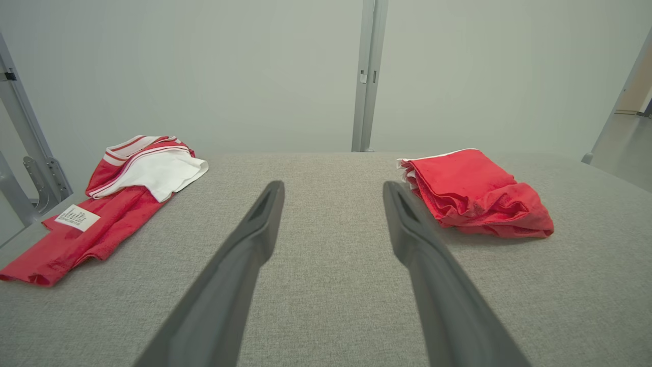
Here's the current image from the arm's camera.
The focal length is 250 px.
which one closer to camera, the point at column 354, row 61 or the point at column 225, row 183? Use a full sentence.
Of the point at column 354, row 61 and the point at column 225, row 183, nearest the camera position is the point at column 225, row 183.

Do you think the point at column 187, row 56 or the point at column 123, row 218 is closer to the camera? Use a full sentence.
Of the point at column 187, row 56 and the point at column 123, row 218, nearest the camera position is the point at column 123, row 218.

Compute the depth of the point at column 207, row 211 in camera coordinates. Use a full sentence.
The camera sees the point at column 207, row 211 at a depth of 32.7 cm.

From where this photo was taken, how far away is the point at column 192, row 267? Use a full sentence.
The point at column 192, row 267 lies at roughly 25.1 cm from the camera.

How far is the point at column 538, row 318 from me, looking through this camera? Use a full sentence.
Along the camera's viewing axis, the point at column 538, row 318 is 22.2 cm out.

